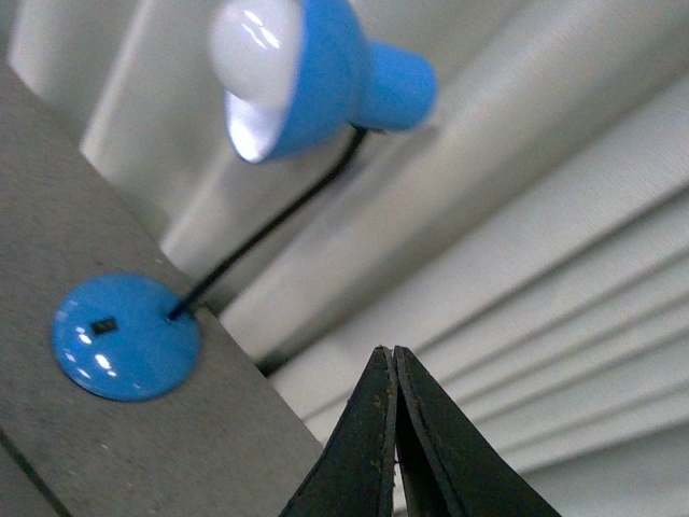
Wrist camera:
**Question:** From this vantage point, how far off is pixel (409, 156) in centimeters? Digits only.
**Answer:** 34.0

**Question:** camera to pixel (660, 420) distance pls
Use centimeters. Digits only.
**Answer:** 32.0

**Question:** Camera distance of pixel (59, 371) in centimeters? Digits only.
**Answer:** 38.0

